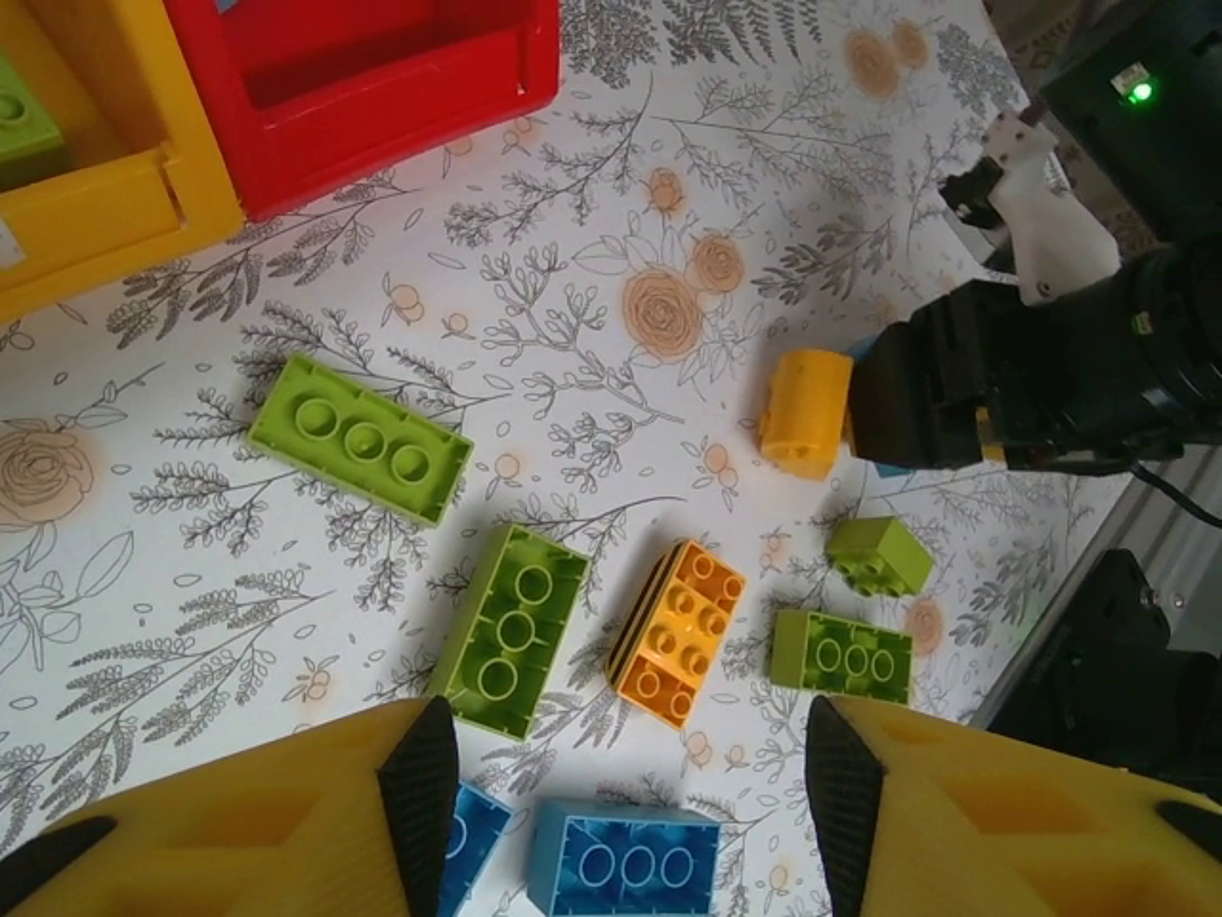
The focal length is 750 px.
For the orange lego at 676,625, is its width over 3 inches?
no

Is the lime green lego at 319,421 more than 3 inches wide, edge to edge?
no

